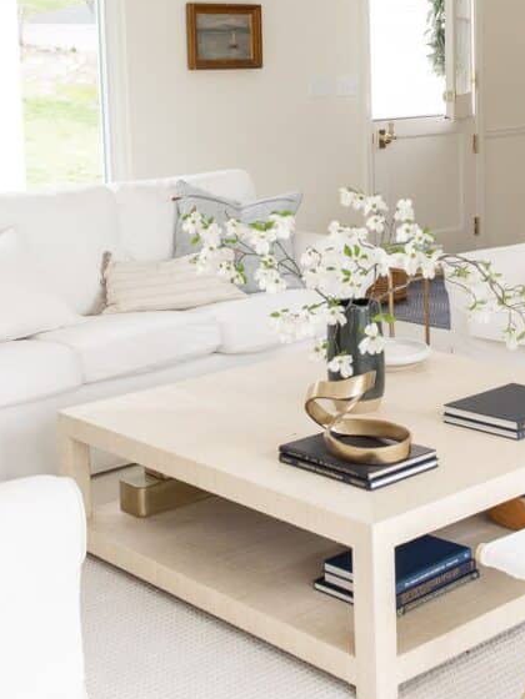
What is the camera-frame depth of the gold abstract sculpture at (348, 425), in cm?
301.0
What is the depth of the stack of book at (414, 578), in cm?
296.7
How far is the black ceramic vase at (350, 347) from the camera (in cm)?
310.0
